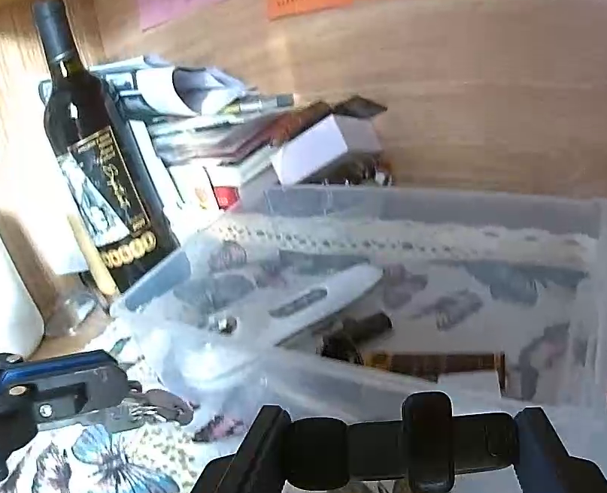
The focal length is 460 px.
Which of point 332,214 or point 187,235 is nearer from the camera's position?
point 332,214

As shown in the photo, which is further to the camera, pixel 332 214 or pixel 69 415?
pixel 332 214

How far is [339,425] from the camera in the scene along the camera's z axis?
0.109m

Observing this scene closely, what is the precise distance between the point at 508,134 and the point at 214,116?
25.0 centimetres

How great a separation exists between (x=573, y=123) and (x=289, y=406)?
0.988 feet

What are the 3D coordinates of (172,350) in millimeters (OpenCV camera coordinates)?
(-72, 54, 241)

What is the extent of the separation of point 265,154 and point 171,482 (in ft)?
0.881

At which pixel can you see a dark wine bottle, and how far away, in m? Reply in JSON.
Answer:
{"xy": [100, 168], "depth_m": 0.352}

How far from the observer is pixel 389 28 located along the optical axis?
361 mm

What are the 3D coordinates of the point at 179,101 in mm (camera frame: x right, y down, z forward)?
(-106, -121, 367)

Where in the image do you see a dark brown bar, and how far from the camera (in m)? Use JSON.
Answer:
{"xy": [438, 364], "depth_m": 0.232}

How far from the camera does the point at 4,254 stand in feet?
1.281

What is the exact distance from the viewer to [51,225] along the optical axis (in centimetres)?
46.4

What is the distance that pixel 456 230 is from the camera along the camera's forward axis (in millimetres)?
343

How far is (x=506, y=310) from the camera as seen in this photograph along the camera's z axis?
0.892 feet

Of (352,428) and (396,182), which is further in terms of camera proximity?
(396,182)

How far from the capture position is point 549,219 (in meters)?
0.251

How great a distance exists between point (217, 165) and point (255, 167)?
0.033 m

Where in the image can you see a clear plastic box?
(593, 251)

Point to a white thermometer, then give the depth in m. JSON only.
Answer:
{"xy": [329, 288], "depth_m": 0.307}

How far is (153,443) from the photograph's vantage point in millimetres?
253
